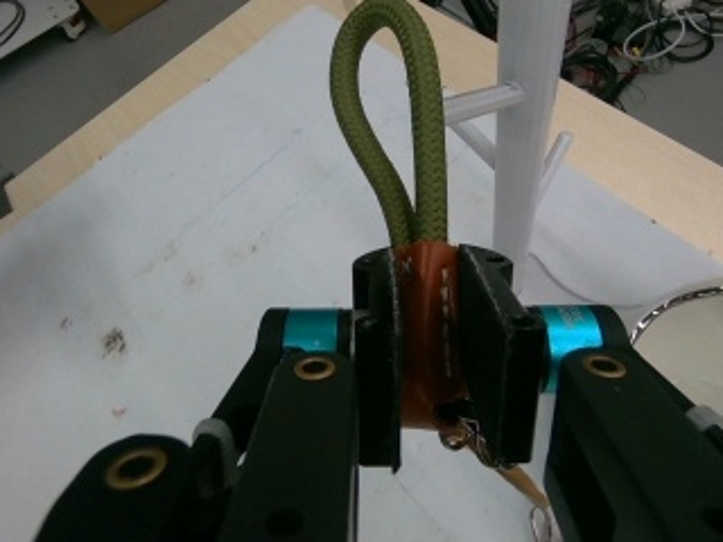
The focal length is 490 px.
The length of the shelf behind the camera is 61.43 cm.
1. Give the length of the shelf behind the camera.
61.43 cm
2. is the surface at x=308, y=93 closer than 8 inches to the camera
no
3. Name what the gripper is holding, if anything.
a green cord loop with a brown leather-like sleeve
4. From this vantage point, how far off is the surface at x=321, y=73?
about 18 inches
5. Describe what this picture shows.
A black gripper with teal parts holds a looped green cord with a brown sleeve above a white-covered table, near a white stand with pegs.
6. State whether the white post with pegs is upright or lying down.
The white post is upright.
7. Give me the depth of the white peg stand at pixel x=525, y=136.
about 7 inches
